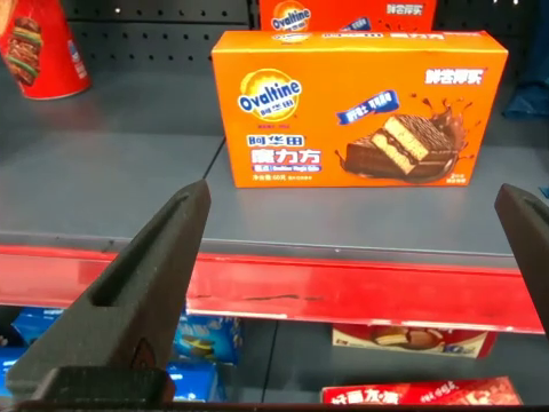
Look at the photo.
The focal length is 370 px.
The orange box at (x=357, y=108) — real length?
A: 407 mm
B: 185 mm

B: 185 mm

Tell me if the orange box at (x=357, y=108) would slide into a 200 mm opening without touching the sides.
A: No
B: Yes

B: Yes

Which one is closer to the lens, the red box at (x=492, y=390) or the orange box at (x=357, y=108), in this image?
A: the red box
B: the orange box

B: the orange box

